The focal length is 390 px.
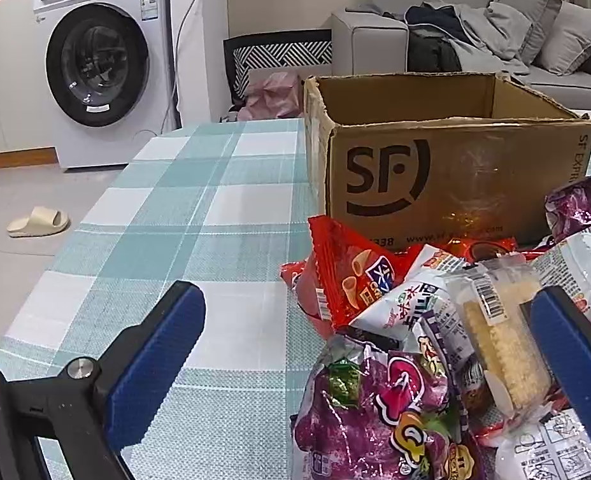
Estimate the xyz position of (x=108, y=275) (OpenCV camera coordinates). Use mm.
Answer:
(-170, 38, 326)

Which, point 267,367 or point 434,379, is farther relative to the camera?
point 267,367

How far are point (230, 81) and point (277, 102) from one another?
299 mm

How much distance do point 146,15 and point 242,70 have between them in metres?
0.817

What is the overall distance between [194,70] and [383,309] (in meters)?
1.402

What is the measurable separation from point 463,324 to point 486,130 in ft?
0.425

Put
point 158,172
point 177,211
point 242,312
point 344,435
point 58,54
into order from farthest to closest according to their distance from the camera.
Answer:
point 58,54 > point 158,172 > point 177,211 > point 242,312 > point 344,435

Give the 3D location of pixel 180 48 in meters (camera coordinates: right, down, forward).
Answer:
(-0.459, -0.689, 1.299)

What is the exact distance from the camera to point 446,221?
0.881ft

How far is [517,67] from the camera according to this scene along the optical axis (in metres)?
1.405

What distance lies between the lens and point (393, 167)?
0.241 metres

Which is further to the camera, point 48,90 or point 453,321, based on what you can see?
point 48,90

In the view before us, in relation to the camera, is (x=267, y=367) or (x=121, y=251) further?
(x=121, y=251)

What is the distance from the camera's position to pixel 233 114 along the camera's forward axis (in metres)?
1.819

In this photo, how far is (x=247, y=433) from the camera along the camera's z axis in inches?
8.06

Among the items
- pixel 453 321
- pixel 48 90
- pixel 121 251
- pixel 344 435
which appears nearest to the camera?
pixel 344 435

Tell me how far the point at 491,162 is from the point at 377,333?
5.57 inches

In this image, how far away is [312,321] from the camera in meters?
0.270

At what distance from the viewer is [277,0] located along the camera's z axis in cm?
184.8

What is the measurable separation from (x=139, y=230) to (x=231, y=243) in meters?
0.108

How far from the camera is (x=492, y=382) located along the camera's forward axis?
0.166 metres

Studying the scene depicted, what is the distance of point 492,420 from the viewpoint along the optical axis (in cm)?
16.9

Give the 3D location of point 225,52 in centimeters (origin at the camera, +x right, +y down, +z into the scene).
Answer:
(-39.7, -94.7, 184.6)
